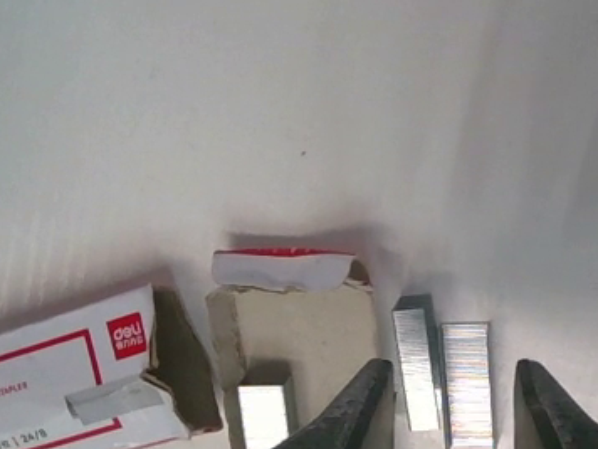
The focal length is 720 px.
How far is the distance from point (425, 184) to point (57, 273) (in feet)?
0.33

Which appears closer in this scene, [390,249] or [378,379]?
[378,379]

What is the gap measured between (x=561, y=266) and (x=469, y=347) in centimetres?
3.1

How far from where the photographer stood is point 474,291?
17.2 cm

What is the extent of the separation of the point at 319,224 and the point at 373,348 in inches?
1.34

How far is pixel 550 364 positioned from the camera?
169 millimetres

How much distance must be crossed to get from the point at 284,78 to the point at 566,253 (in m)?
0.08

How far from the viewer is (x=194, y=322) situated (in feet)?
0.65

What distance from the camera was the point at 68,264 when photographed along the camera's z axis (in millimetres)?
205

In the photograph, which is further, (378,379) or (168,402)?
(168,402)

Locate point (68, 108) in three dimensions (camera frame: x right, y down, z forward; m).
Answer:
(-0.054, -0.028, 0.195)

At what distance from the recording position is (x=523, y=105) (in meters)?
0.16

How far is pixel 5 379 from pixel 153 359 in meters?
0.04

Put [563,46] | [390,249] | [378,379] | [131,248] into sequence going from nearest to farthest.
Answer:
1. [378,379]
2. [563,46]
3. [390,249]
4. [131,248]

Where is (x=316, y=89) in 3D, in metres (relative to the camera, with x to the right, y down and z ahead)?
(0.005, -0.031, 0.174)

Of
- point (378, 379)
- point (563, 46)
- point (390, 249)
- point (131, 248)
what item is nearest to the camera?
point (378, 379)

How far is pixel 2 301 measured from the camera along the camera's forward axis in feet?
0.70

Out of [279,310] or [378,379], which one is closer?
[378,379]

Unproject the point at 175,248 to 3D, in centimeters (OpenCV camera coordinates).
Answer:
(-3.0, 0.6, 19.4)

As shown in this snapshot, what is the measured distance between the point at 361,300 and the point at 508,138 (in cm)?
5.3

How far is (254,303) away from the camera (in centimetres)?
19.0

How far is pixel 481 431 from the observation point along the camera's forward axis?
0.584ft

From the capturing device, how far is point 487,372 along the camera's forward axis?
174mm
